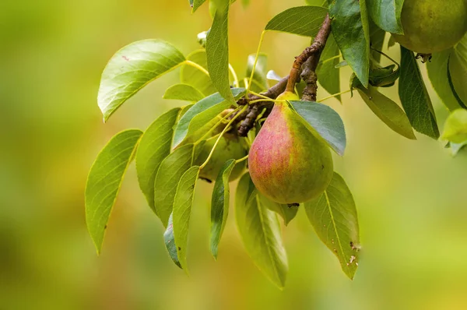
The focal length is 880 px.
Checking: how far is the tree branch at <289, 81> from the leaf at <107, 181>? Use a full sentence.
The Euclidean distance from the tree branch at <289, 81> to the leaf at <107, 181> measures 18.0 cm.
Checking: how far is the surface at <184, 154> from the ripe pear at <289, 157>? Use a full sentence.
The Euclidean distance from the surface at <184, 154> to the ripe pear at <289, 157> measures 11.9 cm.
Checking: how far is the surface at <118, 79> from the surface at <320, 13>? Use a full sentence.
The Euclidean distance from the surface at <118, 79> to the surface at <320, 13> measures 16.5 cm.
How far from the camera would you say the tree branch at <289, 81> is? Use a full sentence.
Seen from the camera, the tree branch at <289, 81> lies at a depth of 60.5 cm.
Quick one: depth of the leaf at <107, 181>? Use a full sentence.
The distance between the lens and the leaf at <107, 181> is 69.6 cm.
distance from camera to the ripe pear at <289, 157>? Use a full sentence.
The distance between the camera and the ripe pear at <289, 157> comes out to 56.0 cm.
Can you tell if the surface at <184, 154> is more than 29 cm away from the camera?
yes
